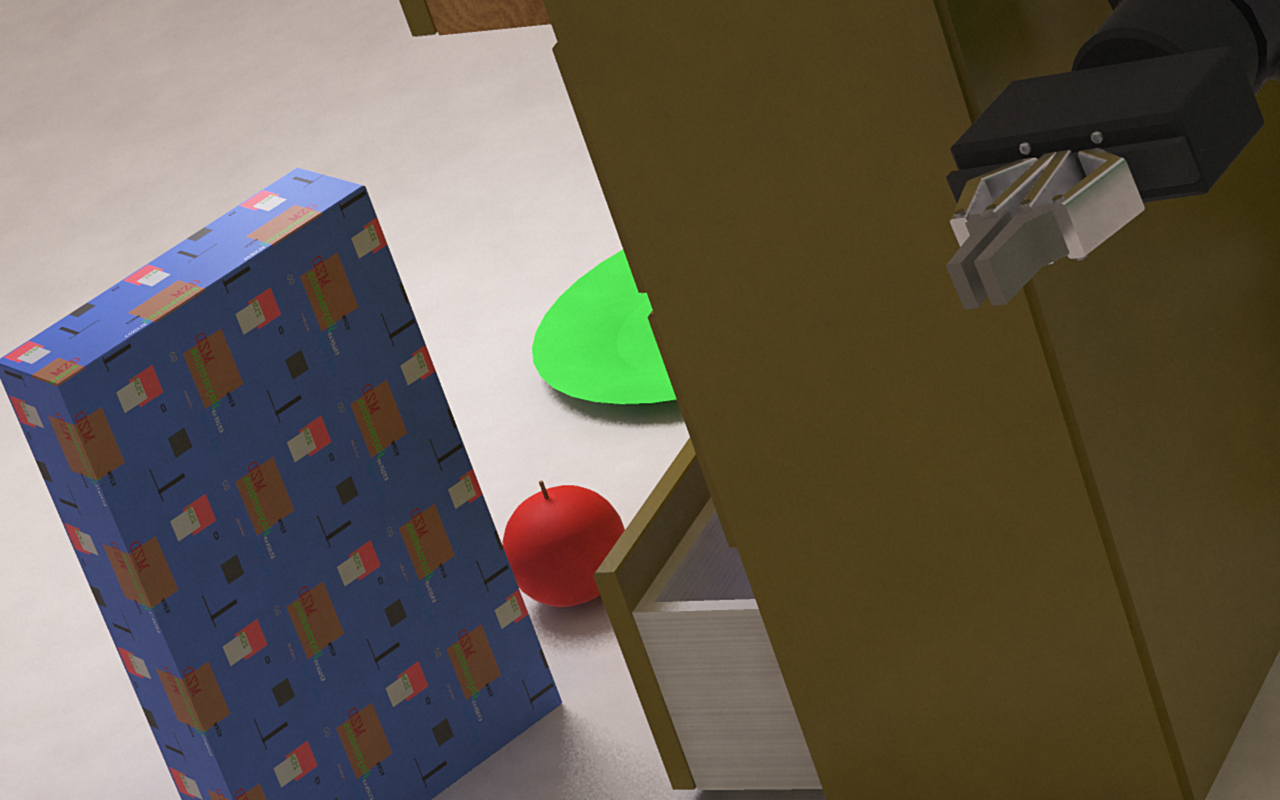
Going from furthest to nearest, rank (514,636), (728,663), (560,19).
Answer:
(514,636) > (728,663) > (560,19)

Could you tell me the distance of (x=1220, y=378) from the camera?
2.21 m

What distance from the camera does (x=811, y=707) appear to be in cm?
221.5

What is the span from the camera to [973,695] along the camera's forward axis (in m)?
2.17

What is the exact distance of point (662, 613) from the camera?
2239 millimetres

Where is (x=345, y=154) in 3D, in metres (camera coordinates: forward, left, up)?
(3.087, 0.188, 0.157)

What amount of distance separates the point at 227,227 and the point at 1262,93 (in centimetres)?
49.2

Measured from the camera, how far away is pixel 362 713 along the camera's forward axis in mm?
2338

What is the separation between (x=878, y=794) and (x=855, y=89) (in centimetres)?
37.9

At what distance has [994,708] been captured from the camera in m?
2.17

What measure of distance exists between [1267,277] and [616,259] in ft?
2.03

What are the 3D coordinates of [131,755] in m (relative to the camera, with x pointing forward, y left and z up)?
(2.505, 0.264, -0.184)

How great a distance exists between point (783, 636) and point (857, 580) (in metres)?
0.06

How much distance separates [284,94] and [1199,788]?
3.962 ft

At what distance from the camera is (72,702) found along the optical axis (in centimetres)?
257.4

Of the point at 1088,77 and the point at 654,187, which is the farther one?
the point at 654,187

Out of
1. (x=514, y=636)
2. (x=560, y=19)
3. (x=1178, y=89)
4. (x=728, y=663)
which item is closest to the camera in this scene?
(x=1178, y=89)

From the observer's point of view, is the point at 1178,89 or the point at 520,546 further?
the point at 520,546

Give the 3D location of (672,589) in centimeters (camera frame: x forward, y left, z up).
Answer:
(226.4, -1.5, -8.9)

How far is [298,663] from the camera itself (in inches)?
90.86

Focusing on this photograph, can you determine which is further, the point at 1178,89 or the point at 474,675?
the point at 474,675

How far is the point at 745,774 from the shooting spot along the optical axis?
2274mm

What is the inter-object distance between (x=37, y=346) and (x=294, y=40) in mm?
1068
